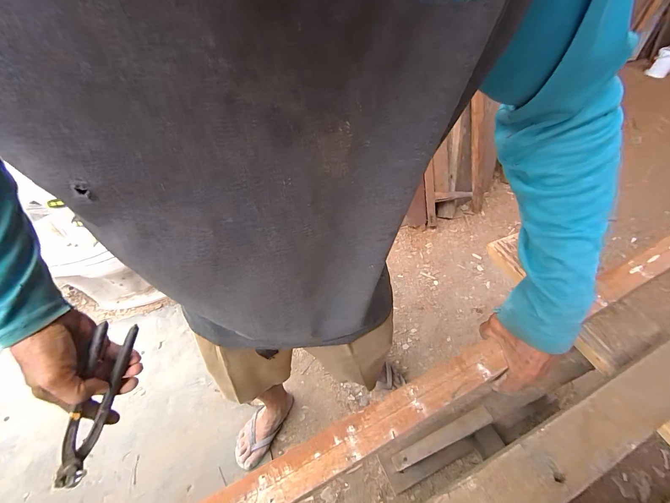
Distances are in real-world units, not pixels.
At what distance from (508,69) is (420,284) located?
47.13 inches

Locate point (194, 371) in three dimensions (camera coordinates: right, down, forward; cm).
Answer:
(-53.1, 45.3, 113.9)

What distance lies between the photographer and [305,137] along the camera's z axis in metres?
0.182

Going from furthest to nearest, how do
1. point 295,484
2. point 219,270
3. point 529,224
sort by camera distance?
point 529,224 > point 295,484 > point 219,270

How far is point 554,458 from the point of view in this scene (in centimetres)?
32.2

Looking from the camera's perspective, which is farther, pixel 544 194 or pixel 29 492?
pixel 29 492

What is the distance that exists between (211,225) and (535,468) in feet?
1.316

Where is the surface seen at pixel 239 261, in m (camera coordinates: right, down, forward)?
(-0.082, 0.009, 0.258)

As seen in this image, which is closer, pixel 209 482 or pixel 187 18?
pixel 187 18

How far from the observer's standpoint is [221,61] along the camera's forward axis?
0.435ft

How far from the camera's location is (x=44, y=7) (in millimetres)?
112

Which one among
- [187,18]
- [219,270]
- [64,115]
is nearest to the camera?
[187,18]

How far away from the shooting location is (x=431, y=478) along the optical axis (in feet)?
3.082

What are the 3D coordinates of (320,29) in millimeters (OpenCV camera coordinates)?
(-7, -100, 136)

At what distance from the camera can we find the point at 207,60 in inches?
5.17

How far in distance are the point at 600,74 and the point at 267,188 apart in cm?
27.0

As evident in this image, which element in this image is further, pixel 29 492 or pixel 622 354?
pixel 29 492

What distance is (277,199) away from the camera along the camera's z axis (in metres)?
0.214

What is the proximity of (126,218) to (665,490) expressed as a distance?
5.282ft

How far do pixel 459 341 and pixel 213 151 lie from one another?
49.29 inches

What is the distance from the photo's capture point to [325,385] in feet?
3.680

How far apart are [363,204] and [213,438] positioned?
1080mm

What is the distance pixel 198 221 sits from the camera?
0.215 metres
